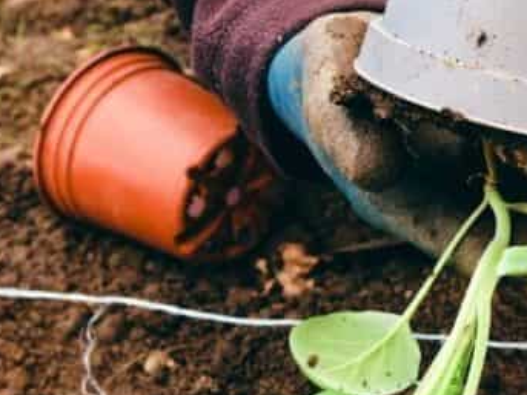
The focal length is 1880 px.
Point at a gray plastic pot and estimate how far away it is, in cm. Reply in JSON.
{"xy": [509, 2], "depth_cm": 66.1}
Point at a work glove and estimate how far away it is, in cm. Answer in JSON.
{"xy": [424, 149], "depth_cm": 74.7}
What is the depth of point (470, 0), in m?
0.662
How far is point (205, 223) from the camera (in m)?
0.877
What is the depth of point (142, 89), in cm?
90.0
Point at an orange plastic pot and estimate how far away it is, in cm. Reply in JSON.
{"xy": [154, 157], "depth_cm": 86.8}
